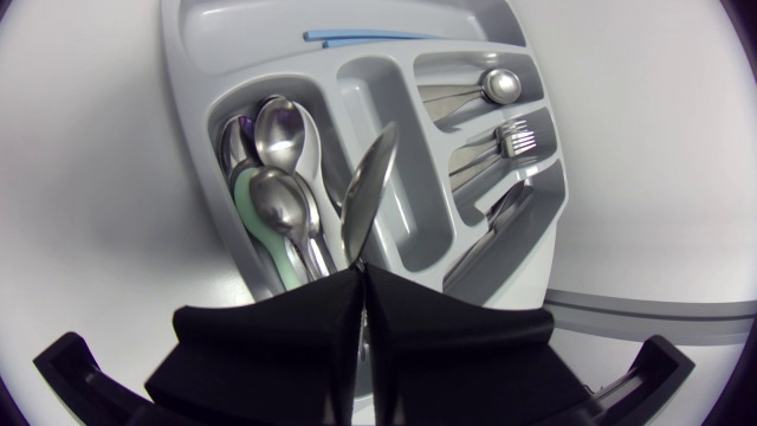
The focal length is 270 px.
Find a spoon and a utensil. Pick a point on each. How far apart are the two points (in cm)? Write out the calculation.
Spoon: at (279, 201), depth ≈ 13.1 cm
Utensil: at (279, 124), depth ≈ 12.5 cm
Gap in the image plane ≈ 3.8 cm
Depth gap = 13.1 − 12.5 = 0.6 cm
Straight-line distance = √(gap in the image plane² + depth gap²) = √(3.8² + 0.6²) = 3.8 cm
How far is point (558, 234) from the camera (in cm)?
55.5
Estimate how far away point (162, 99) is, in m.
0.108
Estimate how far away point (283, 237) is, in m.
0.133
